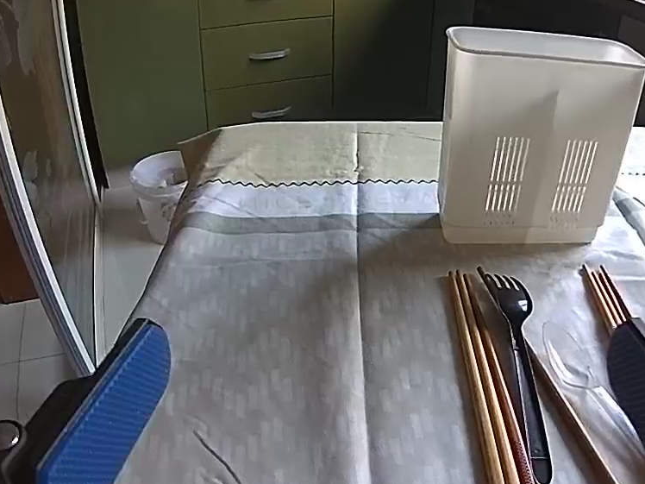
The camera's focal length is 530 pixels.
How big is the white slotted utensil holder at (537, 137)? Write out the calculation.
Actual span ≈ 16.8 cm
Edge pixels: (537, 244), (548, 33)
Span in pixels = √((548 − 537)² + (244 − 33)²) = 211 px
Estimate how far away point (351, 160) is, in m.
0.532
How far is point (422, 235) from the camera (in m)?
0.426
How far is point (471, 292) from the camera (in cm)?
36.5
